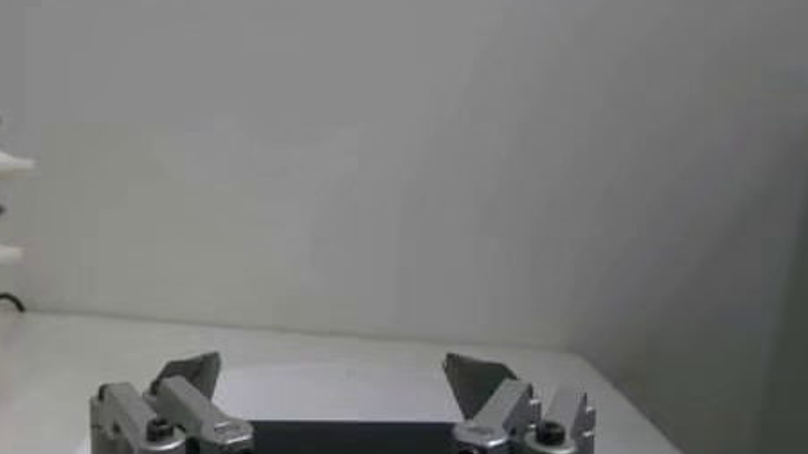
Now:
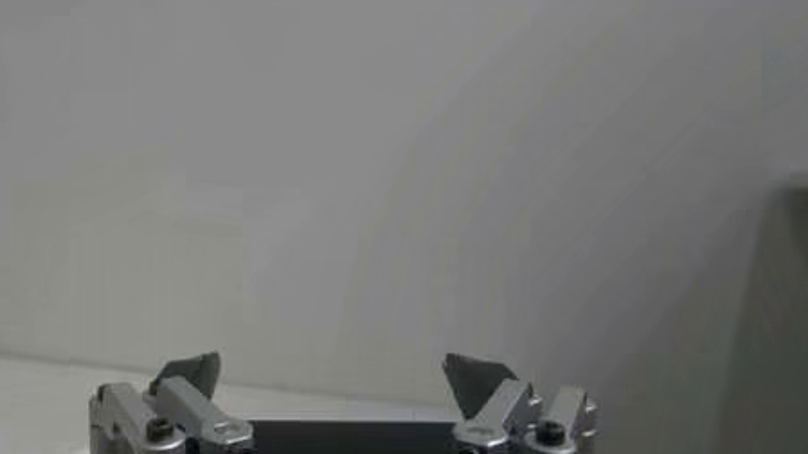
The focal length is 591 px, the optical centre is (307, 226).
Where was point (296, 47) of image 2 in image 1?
[331, 5]
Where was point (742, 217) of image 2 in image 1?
[796, 142]
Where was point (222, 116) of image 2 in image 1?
[264, 78]
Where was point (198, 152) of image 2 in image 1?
[245, 114]
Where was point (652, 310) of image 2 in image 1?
[701, 242]
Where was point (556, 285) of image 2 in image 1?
[602, 222]
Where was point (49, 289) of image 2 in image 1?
[116, 252]
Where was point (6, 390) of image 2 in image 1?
[87, 344]
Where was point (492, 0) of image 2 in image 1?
out of view
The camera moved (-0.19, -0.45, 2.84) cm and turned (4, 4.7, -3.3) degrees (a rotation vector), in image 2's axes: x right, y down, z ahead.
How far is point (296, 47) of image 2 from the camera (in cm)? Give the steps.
In image 1: (331, 5)
Lens distortion: small
With the camera's turn undone = (331, 5) rotated by (-4, -4.7, 3.3) degrees = (294, 51)
Disparity in y = 51 − 47 = 4 px, too small to triangulate
Depth ≈ 59.6 cm
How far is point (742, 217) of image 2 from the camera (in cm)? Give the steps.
In image 1: (796, 142)
Lens distortion: small
With the camera's turn undone = (796, 142) rotated by (-4, -4.7, 3.3) degrees = (720, 213)
Disparity in x = 720 − 742 = -22 px
Pixels from centre = 720 − 307 = 413 px
Depth = (focal length × move right − pixels from centre × move ahead) / disparity = (591 × (-0.19) − 413 × 2.84) / (-22) = (-112.29 − 1172.92) / (-22) = -1285.21 / (-22) = 58.4 cm
